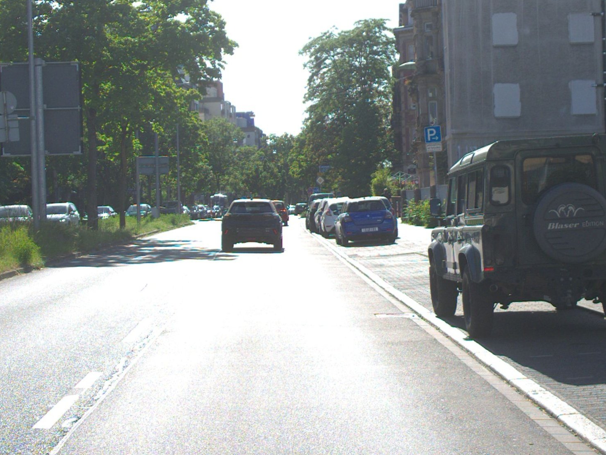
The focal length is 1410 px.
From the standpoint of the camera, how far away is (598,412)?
9.95m

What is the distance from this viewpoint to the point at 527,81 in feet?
239

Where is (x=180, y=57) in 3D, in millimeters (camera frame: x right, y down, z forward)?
(-4333, -5979, 49867)

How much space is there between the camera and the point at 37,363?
13.0m

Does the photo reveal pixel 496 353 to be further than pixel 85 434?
Yes

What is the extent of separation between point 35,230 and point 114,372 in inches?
795

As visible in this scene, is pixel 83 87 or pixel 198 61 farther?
pixel 198 61

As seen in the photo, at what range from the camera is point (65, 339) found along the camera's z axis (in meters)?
15.1

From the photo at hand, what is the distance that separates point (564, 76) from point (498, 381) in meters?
62.7

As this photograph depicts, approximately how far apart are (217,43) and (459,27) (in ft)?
93.0

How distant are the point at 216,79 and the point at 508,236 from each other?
3559 cm

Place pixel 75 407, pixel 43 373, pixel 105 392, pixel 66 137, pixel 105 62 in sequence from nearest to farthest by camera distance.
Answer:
1. pixel 75 407
2. pixel 105 392
3. pixel 43 373
4. pixel 66 137
5. pixel 105 62

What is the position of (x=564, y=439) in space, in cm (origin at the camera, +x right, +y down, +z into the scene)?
(167, 134, 904)

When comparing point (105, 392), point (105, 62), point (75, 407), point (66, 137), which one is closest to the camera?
point (75, 407)

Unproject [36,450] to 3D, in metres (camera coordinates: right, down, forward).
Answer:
(-1.60, 1.33, 8.45)

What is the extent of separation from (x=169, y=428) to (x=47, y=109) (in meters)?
33.8

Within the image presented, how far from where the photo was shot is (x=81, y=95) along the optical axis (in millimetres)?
42224

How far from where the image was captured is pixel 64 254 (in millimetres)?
33756

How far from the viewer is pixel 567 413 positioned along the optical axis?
9.89 metres

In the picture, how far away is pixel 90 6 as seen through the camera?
4958cm

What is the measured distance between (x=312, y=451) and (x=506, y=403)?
2657 mm

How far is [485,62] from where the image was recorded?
239ft

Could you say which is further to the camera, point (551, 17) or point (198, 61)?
point (551, 17)
